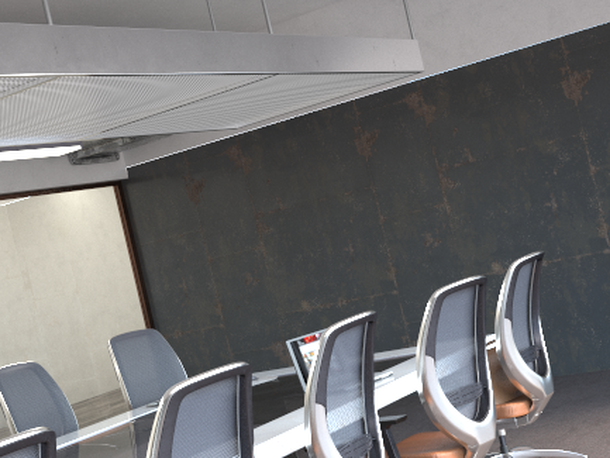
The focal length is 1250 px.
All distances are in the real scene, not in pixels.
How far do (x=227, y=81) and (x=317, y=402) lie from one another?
2.07 m

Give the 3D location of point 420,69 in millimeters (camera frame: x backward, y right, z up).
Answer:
(-7494, 673, 935)

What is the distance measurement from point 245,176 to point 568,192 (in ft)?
9.51

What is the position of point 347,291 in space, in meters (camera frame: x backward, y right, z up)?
(-10.79, 0.36, -0.53)

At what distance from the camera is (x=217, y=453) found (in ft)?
12.7

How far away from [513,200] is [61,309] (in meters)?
3.96

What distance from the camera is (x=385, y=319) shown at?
1064 centimetres

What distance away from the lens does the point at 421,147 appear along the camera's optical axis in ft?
33.8

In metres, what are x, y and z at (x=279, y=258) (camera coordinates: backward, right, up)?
(-11.09, -0.23, -0.26)

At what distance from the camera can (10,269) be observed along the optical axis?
10389 millimetres

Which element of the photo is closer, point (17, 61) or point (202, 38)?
point (17, 61)

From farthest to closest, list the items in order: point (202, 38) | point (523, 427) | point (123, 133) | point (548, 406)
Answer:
point (548, 406), point (523, 427), point (123, 133), point (202, 38)

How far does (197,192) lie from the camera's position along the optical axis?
37.5ft

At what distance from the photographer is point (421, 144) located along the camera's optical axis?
10310 millimetres

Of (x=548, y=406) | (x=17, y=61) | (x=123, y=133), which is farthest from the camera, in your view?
(x=548, y=406)

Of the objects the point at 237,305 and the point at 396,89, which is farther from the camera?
the point at 237,305

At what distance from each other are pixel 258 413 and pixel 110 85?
1.65 m

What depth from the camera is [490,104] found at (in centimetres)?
999

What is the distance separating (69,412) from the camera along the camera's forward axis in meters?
7.04

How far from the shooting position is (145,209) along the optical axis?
463 inches

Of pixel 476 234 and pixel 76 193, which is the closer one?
pixel 476 234

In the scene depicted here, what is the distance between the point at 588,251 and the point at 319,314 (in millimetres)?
2426

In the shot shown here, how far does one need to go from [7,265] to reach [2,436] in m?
1.45
